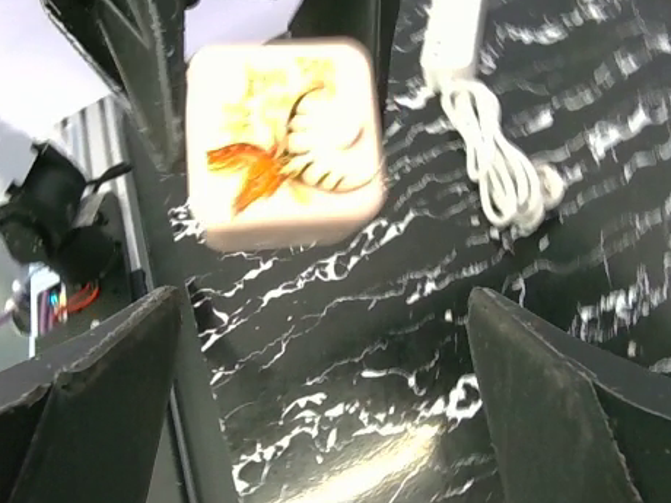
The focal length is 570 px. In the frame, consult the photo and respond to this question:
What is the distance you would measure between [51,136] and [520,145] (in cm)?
62.0

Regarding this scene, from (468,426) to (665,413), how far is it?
0.341 m

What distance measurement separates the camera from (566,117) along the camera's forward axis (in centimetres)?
51.2

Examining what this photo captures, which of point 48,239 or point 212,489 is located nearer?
point 212,489

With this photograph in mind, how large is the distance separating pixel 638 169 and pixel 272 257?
319 millimetres

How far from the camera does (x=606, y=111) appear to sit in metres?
0.501

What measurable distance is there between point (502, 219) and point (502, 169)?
0.042 metres

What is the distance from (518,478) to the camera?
4.44 inches

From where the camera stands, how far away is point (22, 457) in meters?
0.074

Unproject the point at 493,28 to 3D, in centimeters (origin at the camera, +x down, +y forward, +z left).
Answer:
(-24.3, 61.1, -17.2)

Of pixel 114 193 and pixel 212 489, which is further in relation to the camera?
pixel 114 193

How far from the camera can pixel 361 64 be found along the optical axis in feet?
0.548

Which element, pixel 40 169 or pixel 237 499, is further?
pixel 40 169

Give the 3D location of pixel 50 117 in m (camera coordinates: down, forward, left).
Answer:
(-0.188, 0.784, 0.400)

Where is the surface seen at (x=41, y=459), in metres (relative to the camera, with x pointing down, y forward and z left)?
(0.029, 0.079, 0.040)

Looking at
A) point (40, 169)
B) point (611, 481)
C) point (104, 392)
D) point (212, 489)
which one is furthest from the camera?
point (40, 169)

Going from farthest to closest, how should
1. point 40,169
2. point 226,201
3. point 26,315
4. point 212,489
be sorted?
point 26,315 > point 40,169 > point 212,489 > point 226,201

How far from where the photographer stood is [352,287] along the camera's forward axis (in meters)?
0.483

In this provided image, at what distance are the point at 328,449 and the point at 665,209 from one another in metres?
0.310

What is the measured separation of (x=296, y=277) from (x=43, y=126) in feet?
1.681

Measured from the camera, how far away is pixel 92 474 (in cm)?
9.5

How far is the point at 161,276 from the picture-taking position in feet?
1.849

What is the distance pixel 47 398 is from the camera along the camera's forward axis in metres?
0.081
